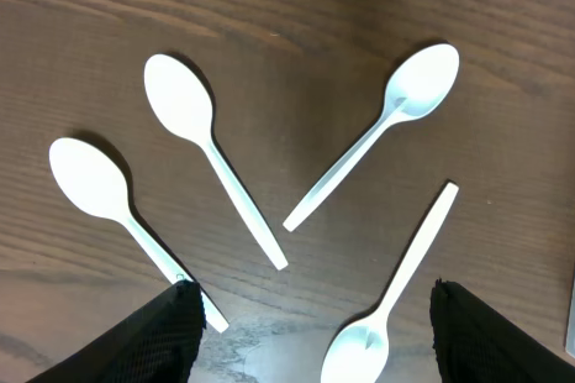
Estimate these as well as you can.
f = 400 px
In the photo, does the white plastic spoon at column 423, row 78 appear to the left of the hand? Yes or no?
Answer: No.
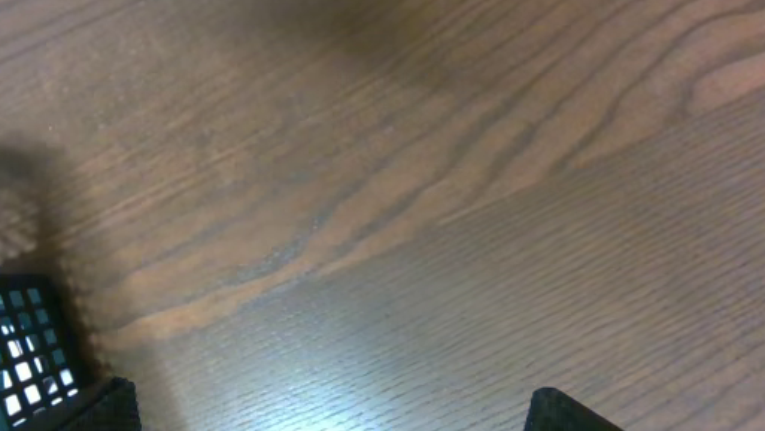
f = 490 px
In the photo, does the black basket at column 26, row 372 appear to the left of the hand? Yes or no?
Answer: Yes.
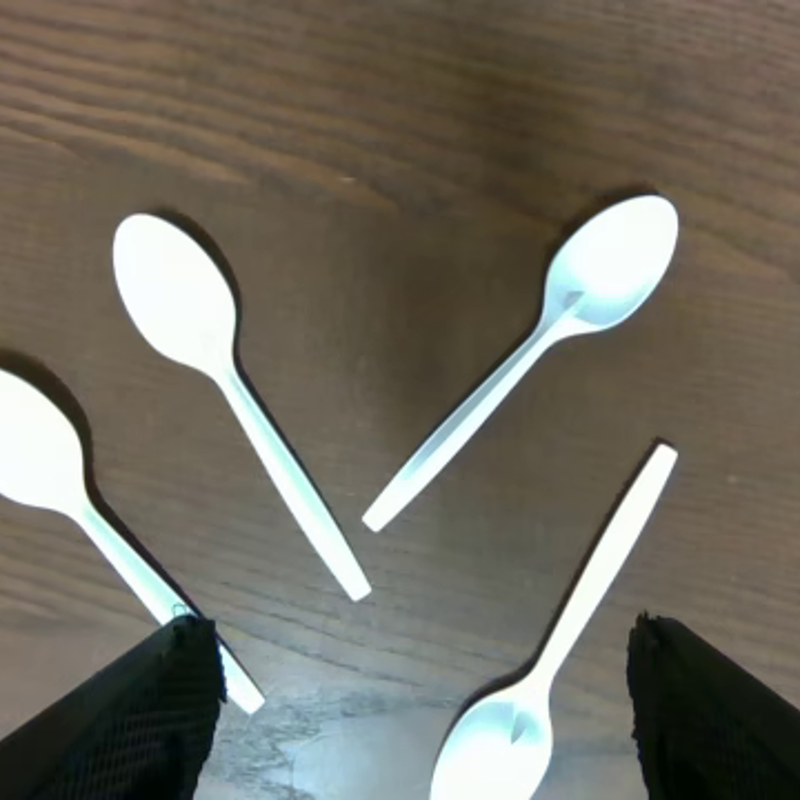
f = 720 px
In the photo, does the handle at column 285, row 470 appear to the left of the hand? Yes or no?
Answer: Yes.
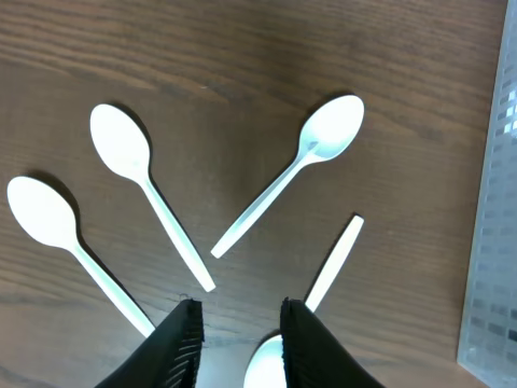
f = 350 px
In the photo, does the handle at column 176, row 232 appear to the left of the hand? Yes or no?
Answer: Yes.
